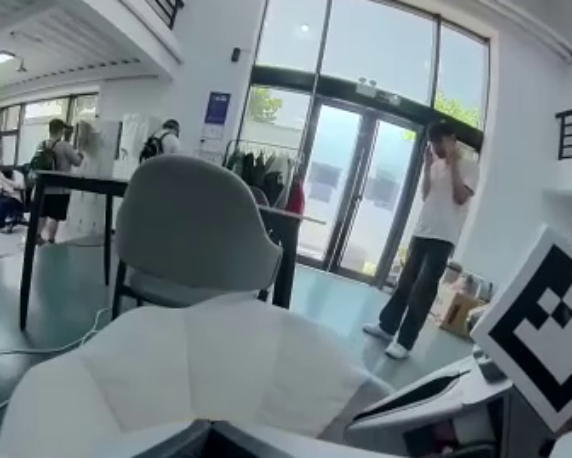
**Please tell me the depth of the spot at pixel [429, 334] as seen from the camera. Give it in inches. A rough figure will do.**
That's 101 in.

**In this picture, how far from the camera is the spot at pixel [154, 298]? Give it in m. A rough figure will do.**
Approximately 0.64 m.

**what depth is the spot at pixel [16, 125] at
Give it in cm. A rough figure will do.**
Roughly 367 cm from the viewpoint.

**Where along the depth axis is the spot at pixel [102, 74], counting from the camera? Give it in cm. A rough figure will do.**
339 cm from the camera.

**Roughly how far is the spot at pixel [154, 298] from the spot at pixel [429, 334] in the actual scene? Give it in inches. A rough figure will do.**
roughly 113 in

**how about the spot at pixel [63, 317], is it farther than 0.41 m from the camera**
yes

